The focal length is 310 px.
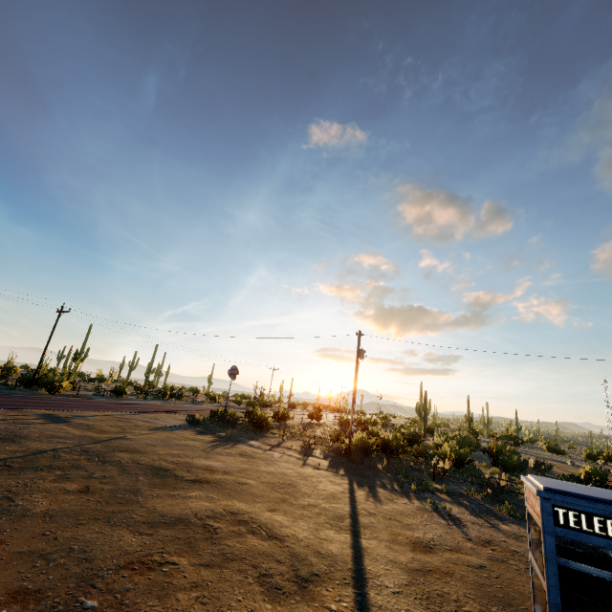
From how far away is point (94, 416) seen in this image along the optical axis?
1903cm

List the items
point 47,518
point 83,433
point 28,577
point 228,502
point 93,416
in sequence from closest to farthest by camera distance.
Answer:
point 28,577
point 47,518
point 228,502
point 83,433
point 93,416

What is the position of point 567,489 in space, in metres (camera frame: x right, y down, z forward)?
(2.28, 1.59, 2.66)

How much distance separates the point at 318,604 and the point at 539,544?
13.4 feet

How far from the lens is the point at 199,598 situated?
15.5 ft

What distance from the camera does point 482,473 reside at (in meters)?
21.0

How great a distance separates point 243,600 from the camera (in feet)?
15.8

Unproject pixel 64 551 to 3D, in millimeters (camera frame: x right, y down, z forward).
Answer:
(-4269, 4337, 5410)

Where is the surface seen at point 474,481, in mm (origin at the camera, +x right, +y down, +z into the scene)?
(8989, 9345, 16297)

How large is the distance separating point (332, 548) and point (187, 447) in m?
9.87

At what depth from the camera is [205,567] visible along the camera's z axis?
5.57 meters

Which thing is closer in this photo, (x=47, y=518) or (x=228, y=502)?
(x=47, y=518)

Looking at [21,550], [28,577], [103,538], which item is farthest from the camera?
[103,538]

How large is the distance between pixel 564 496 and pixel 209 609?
16.4ft

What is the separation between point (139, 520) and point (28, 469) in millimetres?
4761

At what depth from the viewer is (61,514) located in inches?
263

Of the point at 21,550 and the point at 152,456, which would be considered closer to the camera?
the point at 21,550

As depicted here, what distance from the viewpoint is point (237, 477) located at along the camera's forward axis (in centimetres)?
1121

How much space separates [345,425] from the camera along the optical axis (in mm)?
40406

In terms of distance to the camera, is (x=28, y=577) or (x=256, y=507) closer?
(x=28, y=577)

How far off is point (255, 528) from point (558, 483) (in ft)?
22.3

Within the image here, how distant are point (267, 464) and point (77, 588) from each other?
10.1 meters

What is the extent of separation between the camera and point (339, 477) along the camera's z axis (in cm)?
1373
